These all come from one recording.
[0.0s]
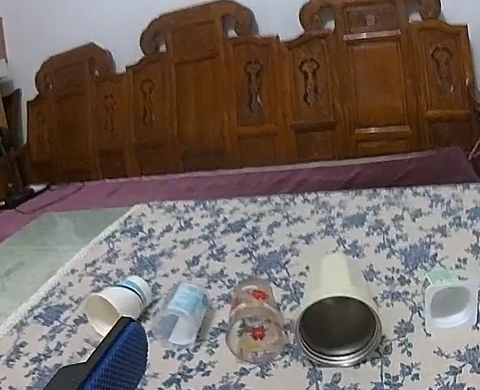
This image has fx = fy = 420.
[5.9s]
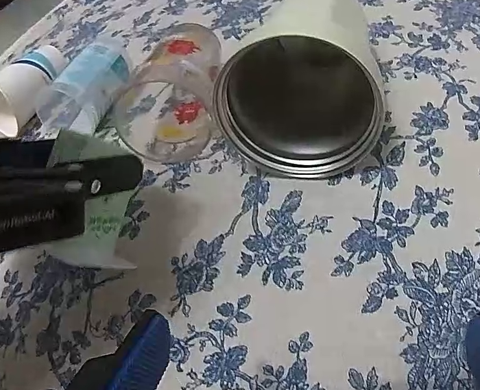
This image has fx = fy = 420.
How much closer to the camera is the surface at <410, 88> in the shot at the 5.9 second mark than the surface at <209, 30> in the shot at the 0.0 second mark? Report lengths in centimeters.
134.9

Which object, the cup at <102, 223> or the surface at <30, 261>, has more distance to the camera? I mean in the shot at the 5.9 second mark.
surface at <30, 261>

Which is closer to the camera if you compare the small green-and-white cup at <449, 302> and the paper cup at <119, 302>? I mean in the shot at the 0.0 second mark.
small green-and-white cup

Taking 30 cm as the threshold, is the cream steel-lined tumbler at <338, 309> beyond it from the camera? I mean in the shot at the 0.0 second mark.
yep

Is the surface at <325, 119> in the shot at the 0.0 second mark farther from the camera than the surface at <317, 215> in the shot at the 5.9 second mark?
yep

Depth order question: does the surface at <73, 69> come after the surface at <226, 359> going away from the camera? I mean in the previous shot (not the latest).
yep

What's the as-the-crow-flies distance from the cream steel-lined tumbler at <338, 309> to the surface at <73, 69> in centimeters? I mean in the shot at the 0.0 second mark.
189.2

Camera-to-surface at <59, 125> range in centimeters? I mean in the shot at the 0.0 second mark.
199.0

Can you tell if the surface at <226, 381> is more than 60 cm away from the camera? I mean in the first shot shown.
nope

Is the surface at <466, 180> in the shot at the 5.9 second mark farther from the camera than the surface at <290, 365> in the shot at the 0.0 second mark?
nope

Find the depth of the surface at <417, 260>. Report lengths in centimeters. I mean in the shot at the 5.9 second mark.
19.2

